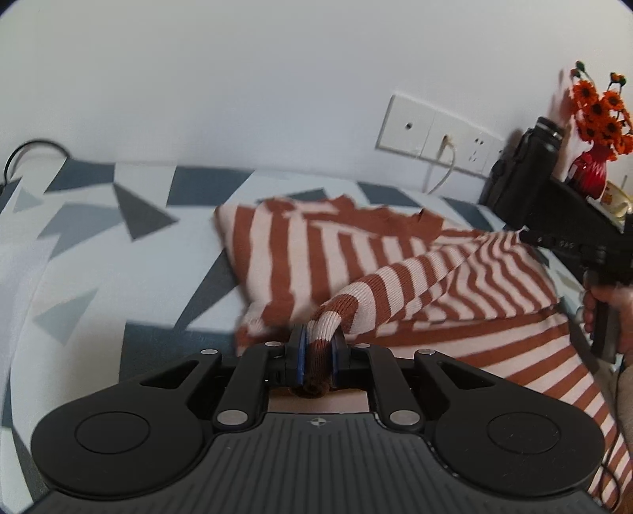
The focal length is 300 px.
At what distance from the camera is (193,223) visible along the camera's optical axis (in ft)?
0.84

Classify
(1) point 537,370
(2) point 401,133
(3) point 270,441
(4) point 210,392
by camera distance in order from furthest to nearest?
(2) point 401,133 > (1) point 537,370 > (4) point 210,392 > (3) point 270,441

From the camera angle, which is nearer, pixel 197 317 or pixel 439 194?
pixel 197 317

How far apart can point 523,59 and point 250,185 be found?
579 millimetres

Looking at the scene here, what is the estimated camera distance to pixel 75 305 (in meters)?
0.15

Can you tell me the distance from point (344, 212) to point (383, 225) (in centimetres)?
4.6

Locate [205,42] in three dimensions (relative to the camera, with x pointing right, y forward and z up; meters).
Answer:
(-0.134, 0.264, 0.267)

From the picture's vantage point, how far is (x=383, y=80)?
0.35 metres

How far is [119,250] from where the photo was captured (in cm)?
20.5

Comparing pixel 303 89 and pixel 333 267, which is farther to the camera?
pixel 303 89

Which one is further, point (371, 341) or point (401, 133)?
point (401, 133)

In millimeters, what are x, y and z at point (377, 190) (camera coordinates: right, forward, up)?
(91, 430, 109)

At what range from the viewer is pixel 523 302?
27.2cm

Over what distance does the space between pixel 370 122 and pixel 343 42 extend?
0.13m

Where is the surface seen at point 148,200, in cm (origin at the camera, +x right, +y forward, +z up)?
(-17.7, 26.8, 6.5)

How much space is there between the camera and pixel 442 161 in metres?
0.46

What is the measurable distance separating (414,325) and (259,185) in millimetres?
240

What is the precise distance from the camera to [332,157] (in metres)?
0.41

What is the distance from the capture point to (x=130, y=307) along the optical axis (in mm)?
170

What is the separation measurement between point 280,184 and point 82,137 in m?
0.30

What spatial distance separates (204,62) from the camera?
0.28 meters

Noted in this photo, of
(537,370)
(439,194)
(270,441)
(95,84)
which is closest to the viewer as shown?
(270,441)

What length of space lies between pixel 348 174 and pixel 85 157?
1.309 feet
